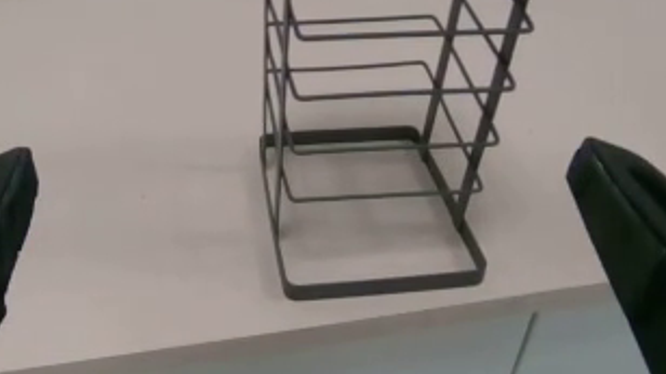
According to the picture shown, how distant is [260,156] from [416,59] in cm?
20.9

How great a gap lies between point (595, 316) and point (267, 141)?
0.803 ft

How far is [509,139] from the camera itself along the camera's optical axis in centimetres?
53.6

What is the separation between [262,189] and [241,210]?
0.089 feet

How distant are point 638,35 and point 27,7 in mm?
594

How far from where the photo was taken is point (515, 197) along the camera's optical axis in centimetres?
47.7

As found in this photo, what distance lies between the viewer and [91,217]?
1.423 ft

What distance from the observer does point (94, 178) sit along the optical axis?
465 millimetres

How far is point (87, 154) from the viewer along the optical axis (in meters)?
0.488

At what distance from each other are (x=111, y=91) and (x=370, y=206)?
0.245 metres

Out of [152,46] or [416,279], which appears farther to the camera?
[152,46]

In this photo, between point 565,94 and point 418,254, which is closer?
point 418,254

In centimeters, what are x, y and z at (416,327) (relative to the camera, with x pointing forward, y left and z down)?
(39.6, -4.5, 7.8)

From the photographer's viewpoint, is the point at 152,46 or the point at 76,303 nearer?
the point at 76,303

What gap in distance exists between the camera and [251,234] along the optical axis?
43.1 centimetres

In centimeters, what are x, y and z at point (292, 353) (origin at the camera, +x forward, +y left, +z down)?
(40.3, 2.4, 9.6)

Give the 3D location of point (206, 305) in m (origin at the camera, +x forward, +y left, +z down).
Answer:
(0.379, 0.070, 0.065)

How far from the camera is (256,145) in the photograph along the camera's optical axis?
1.666 feet

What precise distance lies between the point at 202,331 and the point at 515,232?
206 millimetres

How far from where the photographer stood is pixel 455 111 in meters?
0.565

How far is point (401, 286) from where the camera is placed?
398 millimetres
